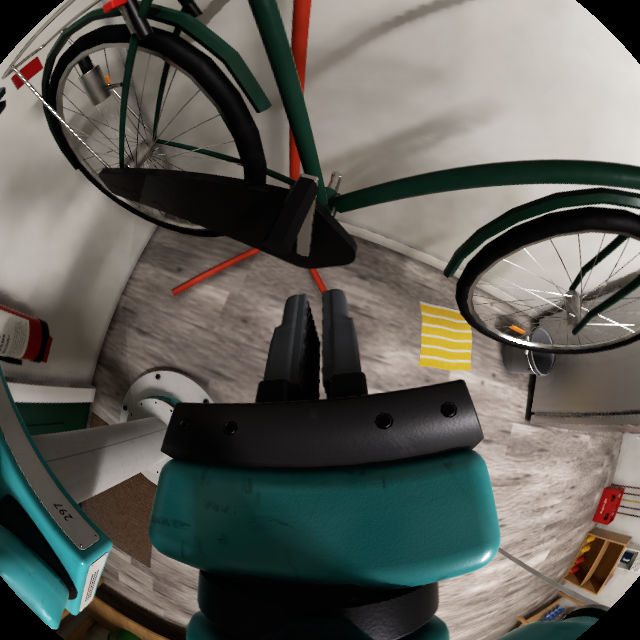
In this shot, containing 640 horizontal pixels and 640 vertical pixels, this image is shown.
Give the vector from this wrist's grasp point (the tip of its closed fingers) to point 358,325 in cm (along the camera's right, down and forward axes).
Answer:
(16.3, 2.3, 90.6)

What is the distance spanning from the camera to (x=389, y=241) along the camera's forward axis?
109.3 centimetres

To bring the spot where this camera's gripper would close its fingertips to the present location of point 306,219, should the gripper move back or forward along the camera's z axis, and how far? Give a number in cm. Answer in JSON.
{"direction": "forward", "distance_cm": 18.3}

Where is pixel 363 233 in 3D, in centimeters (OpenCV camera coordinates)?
(20.5, -40.8, 110.3)

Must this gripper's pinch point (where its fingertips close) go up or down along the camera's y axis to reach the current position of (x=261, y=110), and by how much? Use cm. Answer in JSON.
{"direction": "up", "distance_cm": 28.5}

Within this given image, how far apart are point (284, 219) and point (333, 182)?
299 mm

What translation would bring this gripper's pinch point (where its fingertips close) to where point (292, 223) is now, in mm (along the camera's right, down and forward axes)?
(-27, -93, 93)

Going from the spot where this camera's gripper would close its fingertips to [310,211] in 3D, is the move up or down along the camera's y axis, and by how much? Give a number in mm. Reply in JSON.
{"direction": "up", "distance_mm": 139}

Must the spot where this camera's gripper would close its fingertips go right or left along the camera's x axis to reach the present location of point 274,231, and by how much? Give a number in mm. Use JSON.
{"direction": "left", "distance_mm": 43}

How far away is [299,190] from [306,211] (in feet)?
0.08

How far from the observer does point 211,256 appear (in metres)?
1.05

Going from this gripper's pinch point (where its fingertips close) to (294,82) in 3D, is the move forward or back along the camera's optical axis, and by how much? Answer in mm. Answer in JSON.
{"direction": "forward", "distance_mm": 66}

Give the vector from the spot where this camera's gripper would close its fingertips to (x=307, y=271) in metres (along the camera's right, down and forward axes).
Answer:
(-0.056, -0.214, 0.945)

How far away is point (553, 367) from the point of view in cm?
90.8

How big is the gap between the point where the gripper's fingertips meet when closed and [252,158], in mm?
352

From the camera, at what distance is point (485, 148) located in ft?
1.58

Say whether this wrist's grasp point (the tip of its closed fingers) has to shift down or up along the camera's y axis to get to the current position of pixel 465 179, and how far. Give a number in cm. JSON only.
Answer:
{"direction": "up", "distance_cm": 18.8}

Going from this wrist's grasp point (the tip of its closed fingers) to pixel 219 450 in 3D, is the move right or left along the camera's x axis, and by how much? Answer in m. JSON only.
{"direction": "left", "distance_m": 0.029}

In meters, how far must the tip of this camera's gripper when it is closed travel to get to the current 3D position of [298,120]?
0.29

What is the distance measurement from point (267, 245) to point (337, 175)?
336 mm
